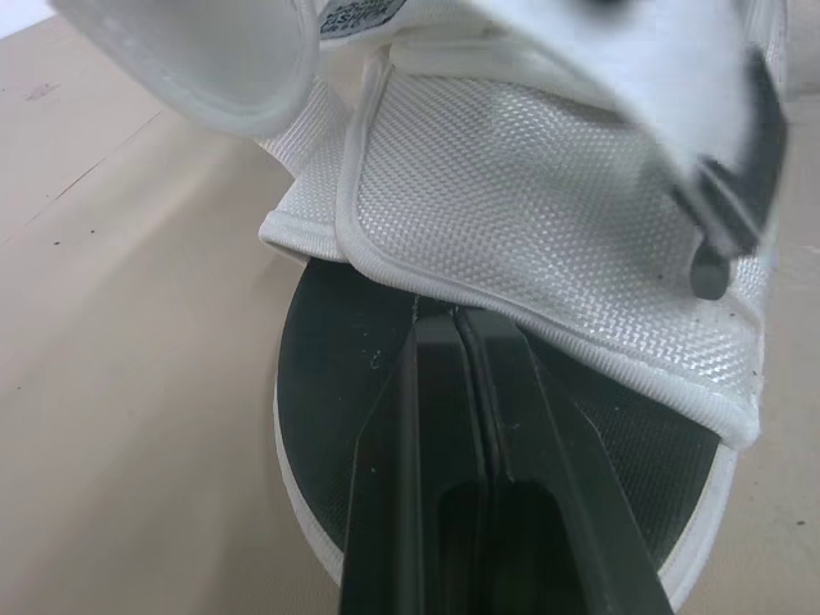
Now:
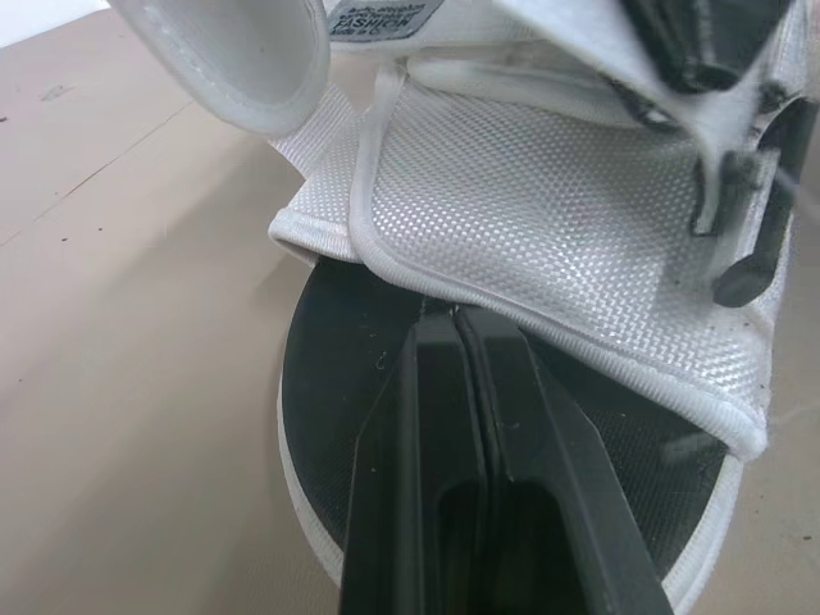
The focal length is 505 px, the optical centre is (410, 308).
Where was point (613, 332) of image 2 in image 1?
[602, 327]
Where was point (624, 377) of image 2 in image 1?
[615, 372]
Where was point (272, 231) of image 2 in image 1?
[262, 233]
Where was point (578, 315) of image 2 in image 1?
[567, 311]
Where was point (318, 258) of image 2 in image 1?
[308, 258]
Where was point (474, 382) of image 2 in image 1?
on the gripper
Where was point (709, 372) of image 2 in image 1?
[697, 364]
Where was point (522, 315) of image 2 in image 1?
[511, 313]
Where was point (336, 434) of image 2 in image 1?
[331, 436]
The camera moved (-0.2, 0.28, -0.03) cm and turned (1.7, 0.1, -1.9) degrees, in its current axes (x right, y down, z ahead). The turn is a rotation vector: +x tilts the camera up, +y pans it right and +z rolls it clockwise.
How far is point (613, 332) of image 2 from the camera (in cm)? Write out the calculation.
Match in image 1: (602, 327)
Lens distortion: small
Corrected for the turn = (602, 327) rotated by (-1.7, -0.1, 1.9) degrees = (600, 348)
Disparity in y = 348 - 332 = 16 px
Pixels from centre = 348 - 308 = 40 px
Depth = (focal length × move down - pixels from centre × move ahead) / disparity = (505 × 0.28 - 40 × (-0.03)) / 16 = (141.4 - (-1.2)) / 16 = 142.6 / 16 = 8.9 cm
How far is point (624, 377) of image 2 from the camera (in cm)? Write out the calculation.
Match in image 1: (615, 372)
Lens distortion: small
Corrected for the turn = (615, 372) rotated by (-1.7, -0.1, 1.9) degrees = (612, 394)
Disparity in y = 394 - 377 = 17 px
Pixels from centre = 394 - 308 = 86 px
Depth = (focal length × move down - pixels from centre × move ahead) / disparity = (505 × 0.28 - 86 × (-0.03)) / 17 = (141.4 - (-2.58)) / 17 = 143.98 / 17 = 8.5 cm
